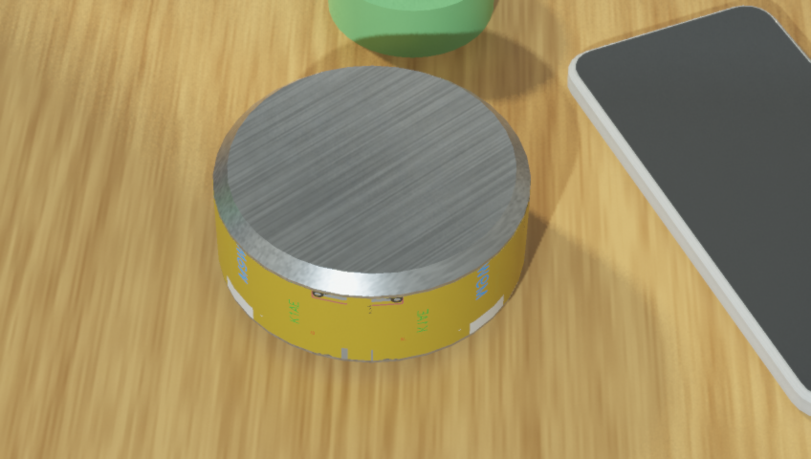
The spot at 727,105 appears at a camera distance of 58.9 centimetres.
Measured from the camera, the spot at 739,327 is 54.0 centimetres away.
Between the can at 371,213 and the spot at 739,327, the distance is 10.5 centimetres.
